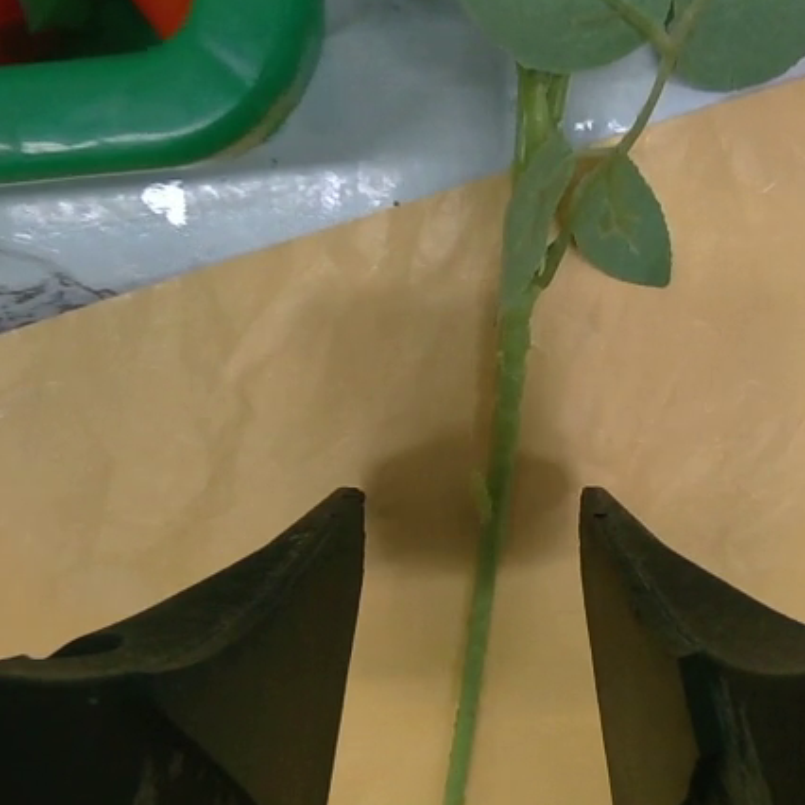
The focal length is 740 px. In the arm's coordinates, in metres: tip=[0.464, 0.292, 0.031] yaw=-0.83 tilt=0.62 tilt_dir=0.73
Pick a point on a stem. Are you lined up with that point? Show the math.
Stem: pixel (539, 91)
Going straight down, the gripper lands at: (471, 489)
Offset right in the image: about 0.013 m
Offset up in the image: about 0.076 m
Image right, in the arm's axes = (cos(yaw), sin(yaw)) = (cos(-0.83), sin(-0.83)) = (0.675, -0.738)
Image up, in the arm's axes = (-sin(yaw), cos(yaw)) = (0.738, 0.675)
Move = offset right * image right + offset up * image up = 0.013 * (0.675, -0.738) + 0.076 * (0.738, 0.675) = (0.065, 0.042) m
Target = tip + move = (0.464, 0.292) + (0.065, 0.042) = (0.529, 0.334) m
Distance to move = sqrt(0.065^2 + 0.042^2) = 0.077 m
Lined up (within 0.02 m)? 0.077 >= 0.02, so no
